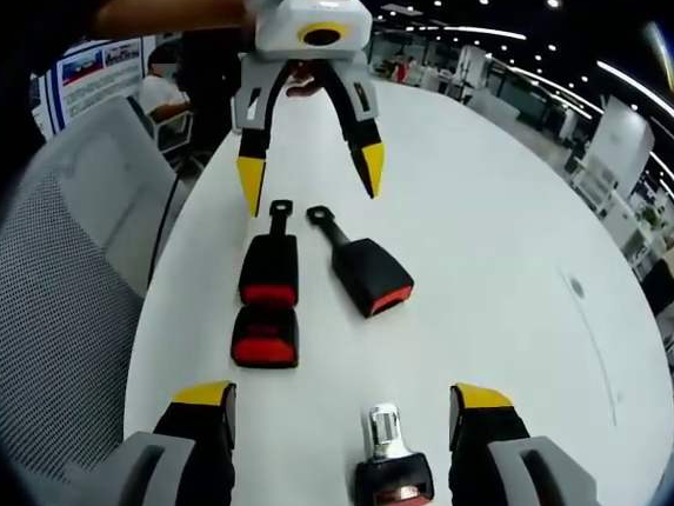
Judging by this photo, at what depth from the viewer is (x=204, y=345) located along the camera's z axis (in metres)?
0.18

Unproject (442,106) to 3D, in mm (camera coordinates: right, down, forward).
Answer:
(527, -741, 1018)

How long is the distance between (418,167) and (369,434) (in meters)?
0.44

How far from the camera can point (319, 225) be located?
0.970ft

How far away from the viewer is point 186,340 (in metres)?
0.18

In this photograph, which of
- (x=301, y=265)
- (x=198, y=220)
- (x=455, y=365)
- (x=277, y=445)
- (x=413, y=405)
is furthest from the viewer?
(x=198, y=220)

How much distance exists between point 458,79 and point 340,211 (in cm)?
499.9

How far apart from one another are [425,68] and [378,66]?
107.1cm

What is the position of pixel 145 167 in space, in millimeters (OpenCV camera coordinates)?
(-268, -125, 261)

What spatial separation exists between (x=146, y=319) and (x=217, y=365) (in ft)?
0.32

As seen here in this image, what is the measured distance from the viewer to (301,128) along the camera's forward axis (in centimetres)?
52.7

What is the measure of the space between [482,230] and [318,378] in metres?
0.32

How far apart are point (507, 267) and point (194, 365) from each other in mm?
384

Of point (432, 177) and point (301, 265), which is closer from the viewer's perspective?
point (301, 265)

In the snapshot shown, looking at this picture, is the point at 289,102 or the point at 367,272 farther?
the point at 289,102

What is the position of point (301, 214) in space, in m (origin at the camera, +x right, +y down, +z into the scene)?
(-0.044, -0.048, 0.312)

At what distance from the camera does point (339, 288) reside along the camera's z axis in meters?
0.24

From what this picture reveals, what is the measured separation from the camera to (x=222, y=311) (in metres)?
0.21

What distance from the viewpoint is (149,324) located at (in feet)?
0.61

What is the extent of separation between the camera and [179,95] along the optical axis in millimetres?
1367

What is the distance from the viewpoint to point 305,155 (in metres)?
0.43

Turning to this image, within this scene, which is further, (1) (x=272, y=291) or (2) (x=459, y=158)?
(2) (x=459, y=158)

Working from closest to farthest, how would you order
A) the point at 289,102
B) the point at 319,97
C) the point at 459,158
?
1. the point at 459,158
2. the point at 289,102
3. the point at 319,97
